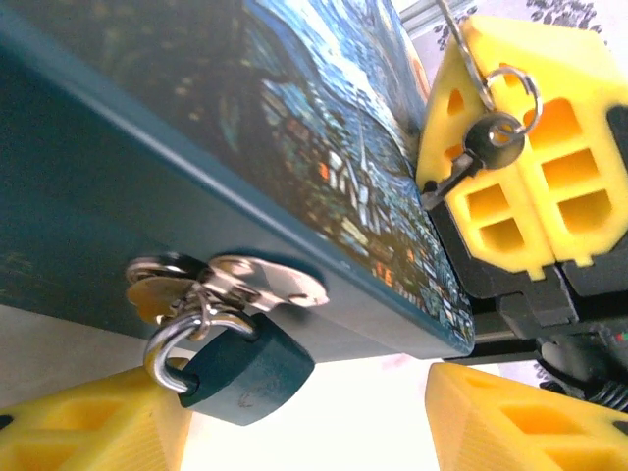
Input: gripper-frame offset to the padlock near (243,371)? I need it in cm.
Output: left 1.3 centimetres, then up 1.6 centimetres, then back 1.3 centimetres
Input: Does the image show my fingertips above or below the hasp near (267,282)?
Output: below
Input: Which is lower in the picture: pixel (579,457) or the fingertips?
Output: pixel (579,457)
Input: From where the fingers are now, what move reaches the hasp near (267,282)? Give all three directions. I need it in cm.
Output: left 0.7 centimetres, then up 4.0 centimetres, then back 1.9 centimetres
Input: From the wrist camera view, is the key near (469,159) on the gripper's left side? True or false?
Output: false
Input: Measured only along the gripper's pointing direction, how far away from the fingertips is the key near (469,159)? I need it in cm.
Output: about 2.6 centimetres
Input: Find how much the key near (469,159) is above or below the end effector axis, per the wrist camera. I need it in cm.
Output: up 4.8 centimetres
